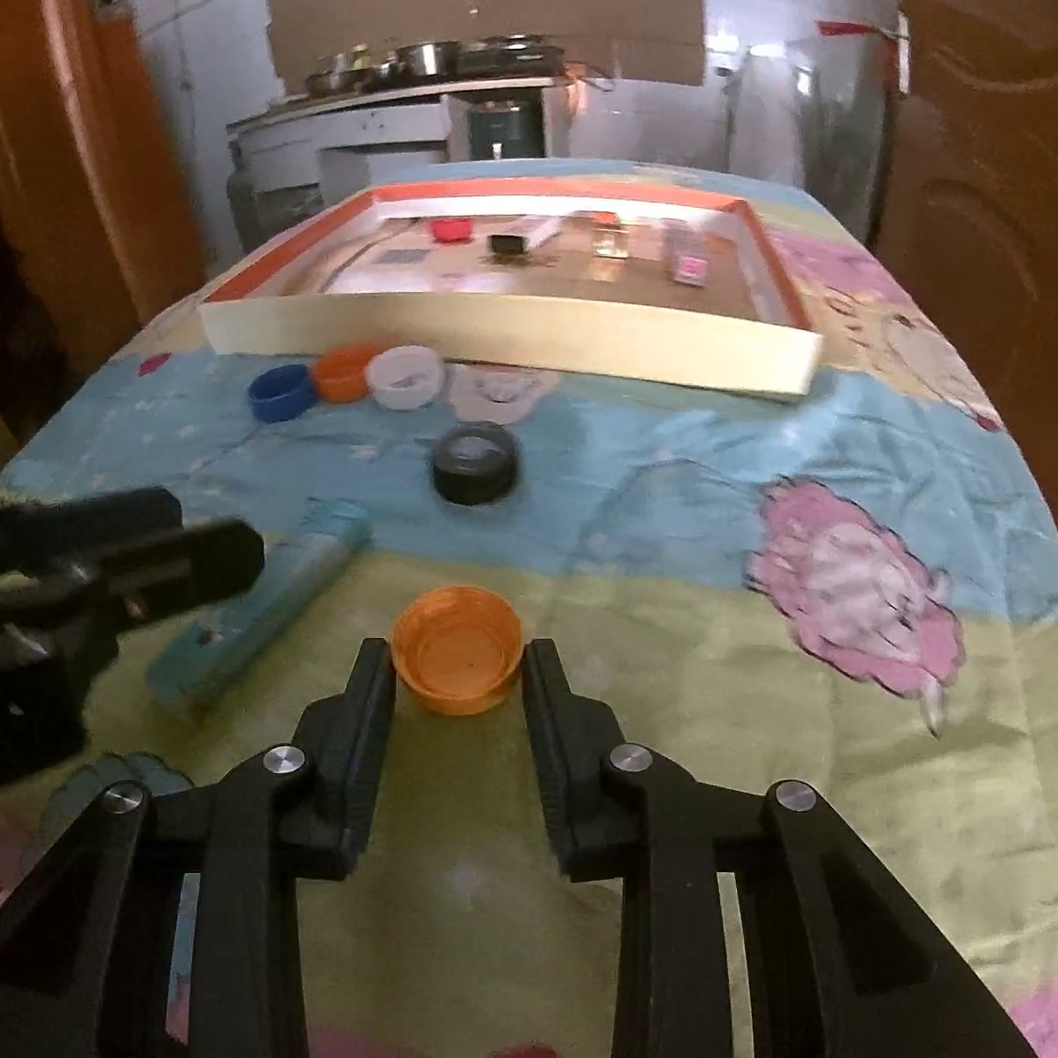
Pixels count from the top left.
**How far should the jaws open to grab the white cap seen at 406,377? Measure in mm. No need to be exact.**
31 millimetres.

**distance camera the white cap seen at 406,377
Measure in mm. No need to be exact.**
220 millimetres.

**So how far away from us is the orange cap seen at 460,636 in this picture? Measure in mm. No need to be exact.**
123 millimetres.

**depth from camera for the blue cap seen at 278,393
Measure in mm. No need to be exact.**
227 millimetres.

